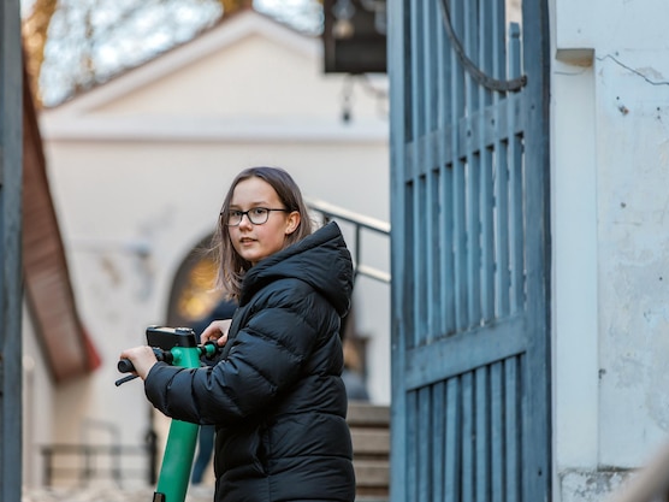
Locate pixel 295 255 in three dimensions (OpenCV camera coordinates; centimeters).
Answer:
(-10, 1, 756)

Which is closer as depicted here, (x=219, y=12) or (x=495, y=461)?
(x=495, y=461)

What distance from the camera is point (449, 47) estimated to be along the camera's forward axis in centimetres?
1038

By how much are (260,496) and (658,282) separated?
1.87 m

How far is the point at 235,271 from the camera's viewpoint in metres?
8.00

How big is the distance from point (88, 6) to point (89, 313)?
11440 millimetres

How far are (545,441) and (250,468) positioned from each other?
74.6 inches

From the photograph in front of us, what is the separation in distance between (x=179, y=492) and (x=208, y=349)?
0.45m

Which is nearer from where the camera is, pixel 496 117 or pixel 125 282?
pixel 496 117

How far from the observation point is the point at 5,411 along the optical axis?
1041 cm

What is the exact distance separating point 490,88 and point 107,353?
25.4 metres

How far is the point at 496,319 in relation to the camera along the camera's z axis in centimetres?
968

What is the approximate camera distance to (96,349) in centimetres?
3469

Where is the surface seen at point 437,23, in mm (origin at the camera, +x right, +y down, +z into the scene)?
(365, -808, 10464)

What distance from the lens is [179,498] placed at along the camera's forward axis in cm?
756

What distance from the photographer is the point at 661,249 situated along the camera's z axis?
8816 millimetres

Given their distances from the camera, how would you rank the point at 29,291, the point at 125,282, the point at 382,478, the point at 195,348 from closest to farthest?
the point at 195,348 → the point at 382,478 → the point at 29,291 → the point at 125,282

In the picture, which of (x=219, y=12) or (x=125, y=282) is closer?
(x=125, y=282)

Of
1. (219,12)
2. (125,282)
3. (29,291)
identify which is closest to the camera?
(29,291)

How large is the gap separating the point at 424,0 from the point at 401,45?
0.59 feet

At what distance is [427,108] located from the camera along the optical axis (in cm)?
1039

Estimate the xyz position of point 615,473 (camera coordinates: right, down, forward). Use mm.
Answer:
(830, 658, 8702)

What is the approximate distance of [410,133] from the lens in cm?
1051
